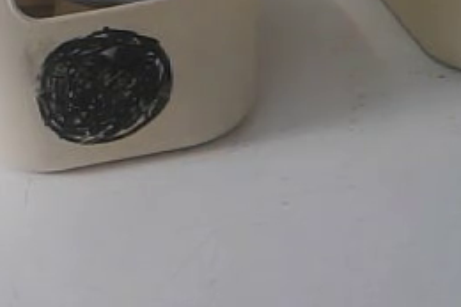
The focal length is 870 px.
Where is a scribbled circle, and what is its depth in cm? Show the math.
Position in the image: (105, 80)
Endpoints: (39, 108), (168, 65)
Span in the image = √((168 − 39)² + (108 − 65)²) = 136 px
Actual span ≈ 6.9 cm
Depth = focal length × actual span / span in the image = 870 × 6.9 / 136 = 44.1 cm
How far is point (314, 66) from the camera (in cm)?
53.2
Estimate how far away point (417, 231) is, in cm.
39.8
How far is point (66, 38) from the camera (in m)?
0.415
